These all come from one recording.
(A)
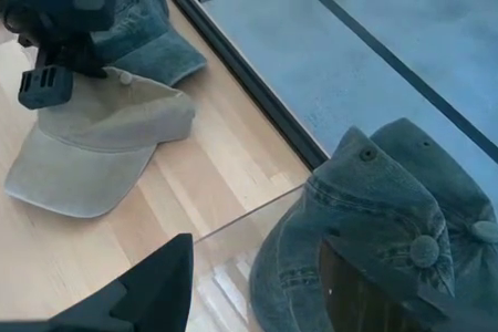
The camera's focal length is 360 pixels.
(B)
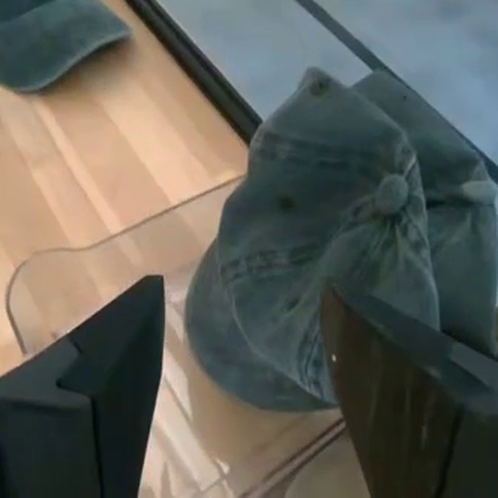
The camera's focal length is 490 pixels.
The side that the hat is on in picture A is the left.
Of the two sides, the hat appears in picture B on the right.
